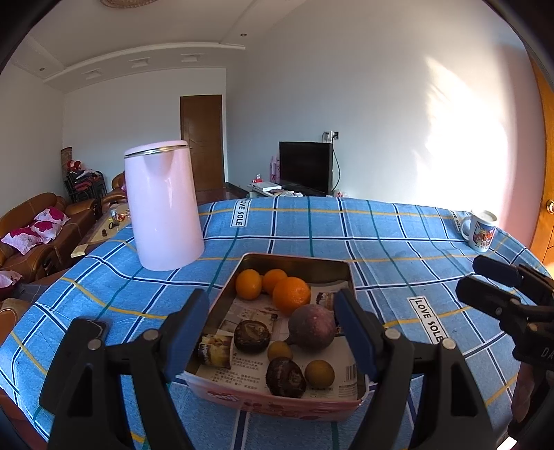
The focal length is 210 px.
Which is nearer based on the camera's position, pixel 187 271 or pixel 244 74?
pixel 187 271

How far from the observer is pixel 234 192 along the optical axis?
13.337ft

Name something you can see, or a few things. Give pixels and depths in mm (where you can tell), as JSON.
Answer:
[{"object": "tall pink kettle", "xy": [163, 204], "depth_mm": 304}, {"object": "pink tin box", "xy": [277, 403], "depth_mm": 118}, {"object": "purple round fruit", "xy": [311, 327], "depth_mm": 179}, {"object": "table", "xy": [398, 242], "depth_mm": 413}, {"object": "printed mug", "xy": [481, 230]}]

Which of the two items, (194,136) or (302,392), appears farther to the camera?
(194,136)

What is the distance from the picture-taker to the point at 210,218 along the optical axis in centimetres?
48.2

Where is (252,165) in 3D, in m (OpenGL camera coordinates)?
(-0.288, 1.130, -3.221)

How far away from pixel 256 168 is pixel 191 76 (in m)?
2.550

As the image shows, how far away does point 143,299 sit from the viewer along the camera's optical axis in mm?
262

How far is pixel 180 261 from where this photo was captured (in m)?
0.346

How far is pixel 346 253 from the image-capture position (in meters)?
0.384

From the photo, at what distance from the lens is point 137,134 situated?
3062mm

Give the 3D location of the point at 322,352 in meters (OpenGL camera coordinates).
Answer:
(0.054, -0.121, -0.195)

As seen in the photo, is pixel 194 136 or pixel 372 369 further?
pixel 194 136

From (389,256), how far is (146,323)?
42.4 centimetres

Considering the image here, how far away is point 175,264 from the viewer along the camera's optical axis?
1.121 ft

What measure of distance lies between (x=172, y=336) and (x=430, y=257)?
0.468 m

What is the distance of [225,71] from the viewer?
3395 mm

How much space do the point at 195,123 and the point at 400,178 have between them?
392.3cm
